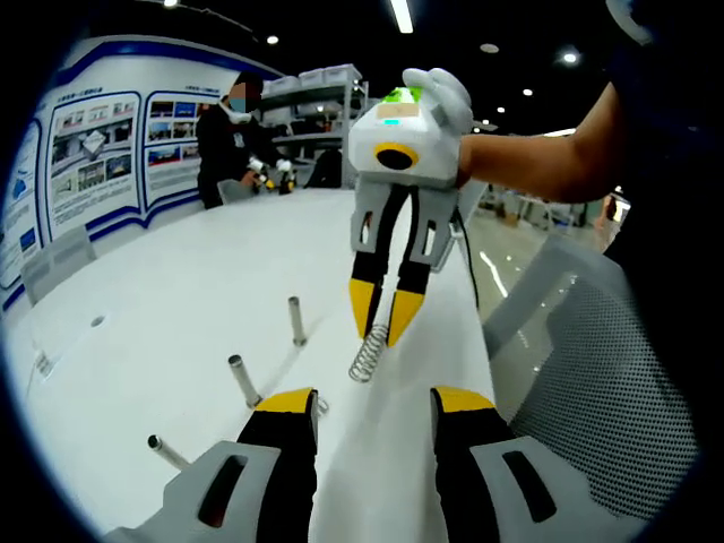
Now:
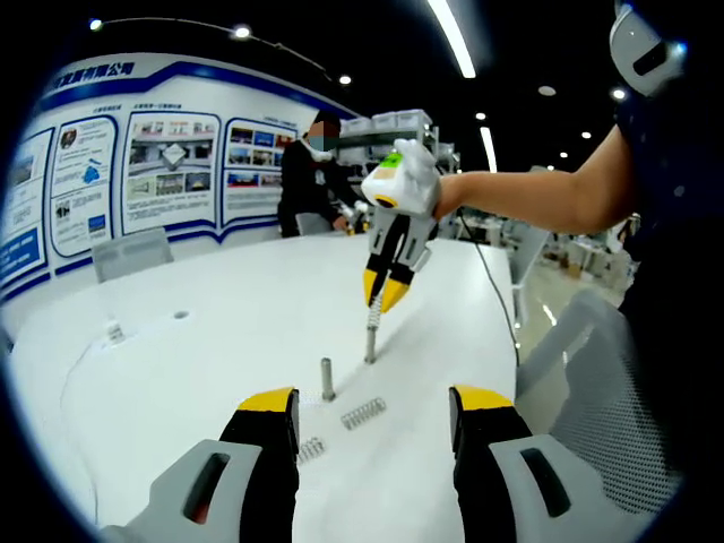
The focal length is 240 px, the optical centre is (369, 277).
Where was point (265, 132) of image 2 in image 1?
[186, 102]
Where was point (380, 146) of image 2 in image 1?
[307, 104]
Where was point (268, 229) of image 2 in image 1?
[193, 203]
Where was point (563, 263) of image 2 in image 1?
[500, 212]
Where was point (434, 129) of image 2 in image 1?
[364, 84]
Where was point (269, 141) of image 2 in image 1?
[191, 111]
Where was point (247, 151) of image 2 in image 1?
[167, 124]
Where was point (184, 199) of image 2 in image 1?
[106, 188]
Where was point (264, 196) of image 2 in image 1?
[186, 169]
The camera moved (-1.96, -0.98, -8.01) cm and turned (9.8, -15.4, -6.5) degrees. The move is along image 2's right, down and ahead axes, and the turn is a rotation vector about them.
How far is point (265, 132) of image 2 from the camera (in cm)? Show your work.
In image 1: (186, 102)
Lens distortion: too large to triangulate
Depth by eye ≈ 198.4 cm
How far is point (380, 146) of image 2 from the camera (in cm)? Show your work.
In image 1: (307, 104)
Lens distortion: too large to triangulate
Depth by eye ≈ 270.3 cm
